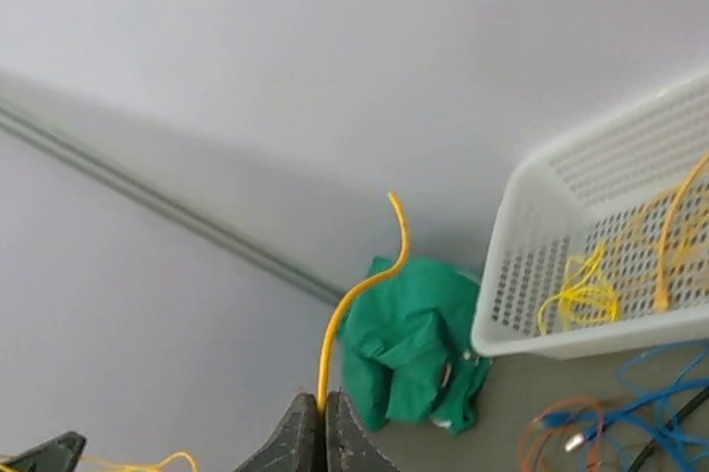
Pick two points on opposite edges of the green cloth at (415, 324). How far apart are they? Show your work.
Actual span ≈ 20.7 cm
Edge pixels: (415, 260), (415, 421)
Span in the image = 421 - 260 = 161 px
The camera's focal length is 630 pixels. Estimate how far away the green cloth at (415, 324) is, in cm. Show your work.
Depth = focal length × actual span / span in the image = 630 × 20.7 / 161 = 81.0 cm
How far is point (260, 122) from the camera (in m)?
0.812
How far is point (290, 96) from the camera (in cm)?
75.9
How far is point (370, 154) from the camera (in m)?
0.815
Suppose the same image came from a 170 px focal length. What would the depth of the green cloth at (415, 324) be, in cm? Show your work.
Depth = focal length × actual span / span in the image = 170 × 20.7 / 161 = 21.9 cm
